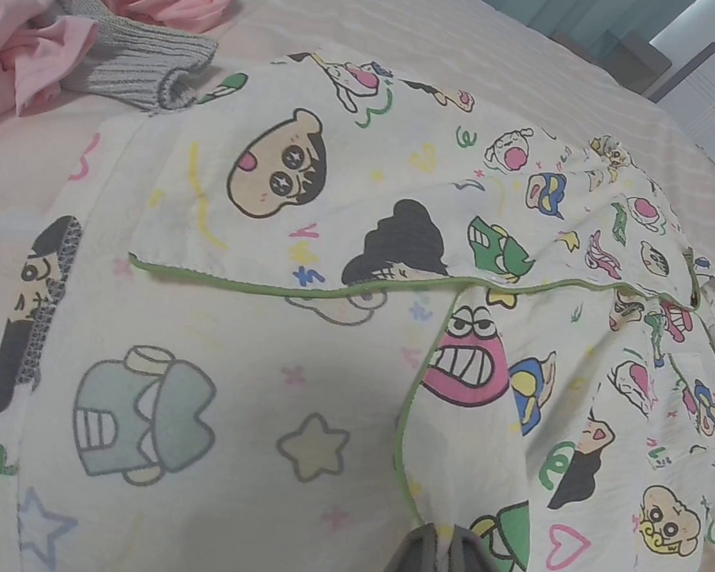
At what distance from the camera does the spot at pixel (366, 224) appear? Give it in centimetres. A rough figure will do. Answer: Estimated at 15 cm.
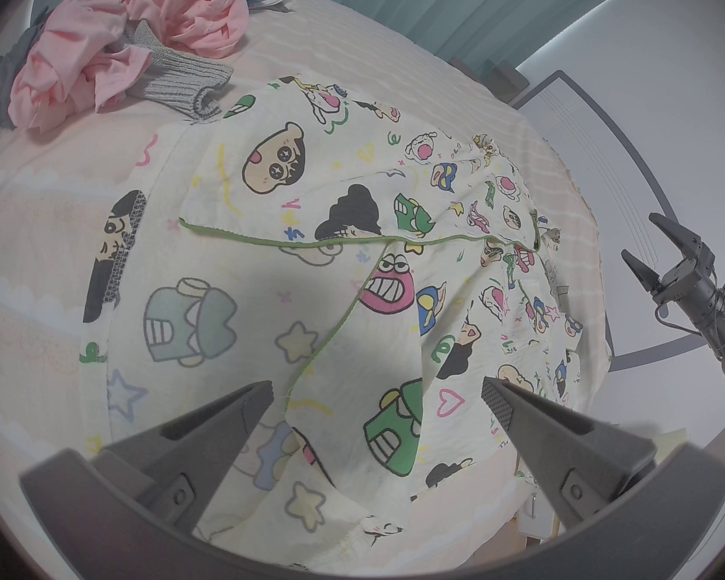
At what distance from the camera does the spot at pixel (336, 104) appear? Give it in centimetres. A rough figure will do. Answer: Estimated at 14 cm.
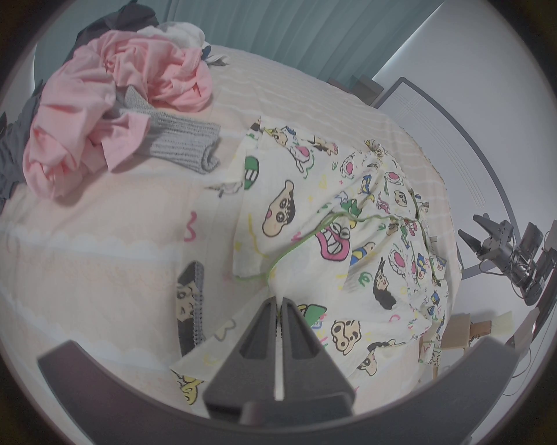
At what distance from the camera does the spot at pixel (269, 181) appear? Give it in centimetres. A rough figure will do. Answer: Estimated at 12 cm.
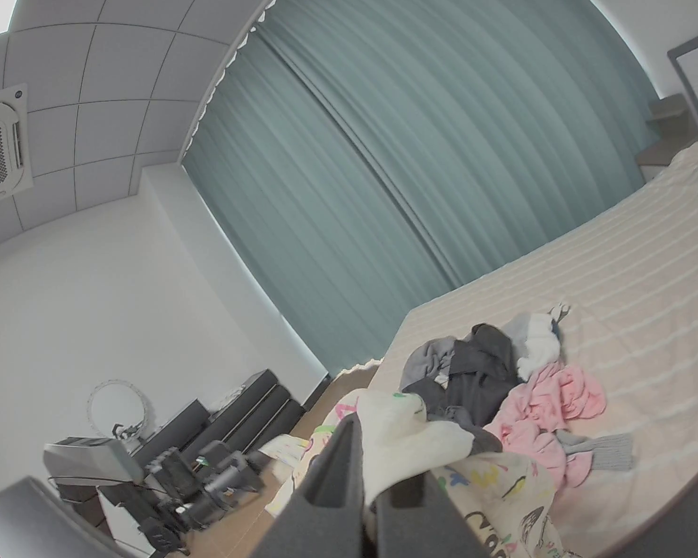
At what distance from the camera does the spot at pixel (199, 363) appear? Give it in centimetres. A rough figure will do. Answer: Estimated at 194 cm.
